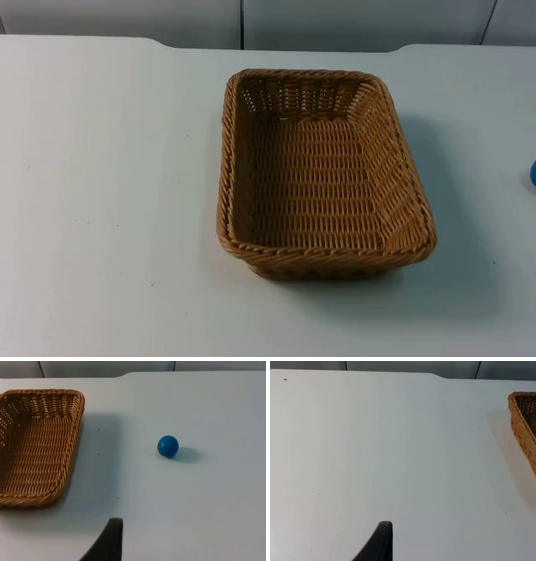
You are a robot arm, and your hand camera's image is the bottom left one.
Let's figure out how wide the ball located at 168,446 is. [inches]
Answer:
1.6 inches
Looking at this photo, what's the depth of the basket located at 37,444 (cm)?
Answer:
52.8 centimeters
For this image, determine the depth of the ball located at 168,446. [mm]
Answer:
485 millimeters
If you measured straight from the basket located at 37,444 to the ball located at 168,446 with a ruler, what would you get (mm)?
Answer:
268 millimeters
